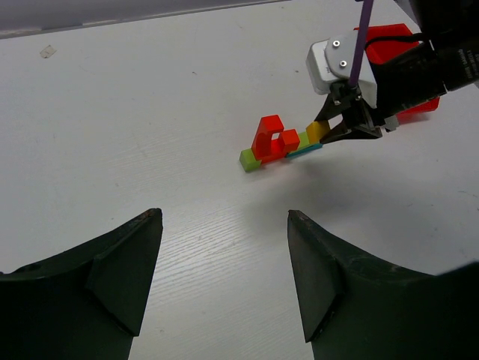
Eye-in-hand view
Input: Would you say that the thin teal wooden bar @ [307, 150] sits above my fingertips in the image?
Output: yes
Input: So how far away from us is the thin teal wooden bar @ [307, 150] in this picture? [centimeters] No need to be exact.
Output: 50
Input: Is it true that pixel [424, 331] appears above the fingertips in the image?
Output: no
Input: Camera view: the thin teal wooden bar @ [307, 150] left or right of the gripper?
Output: right
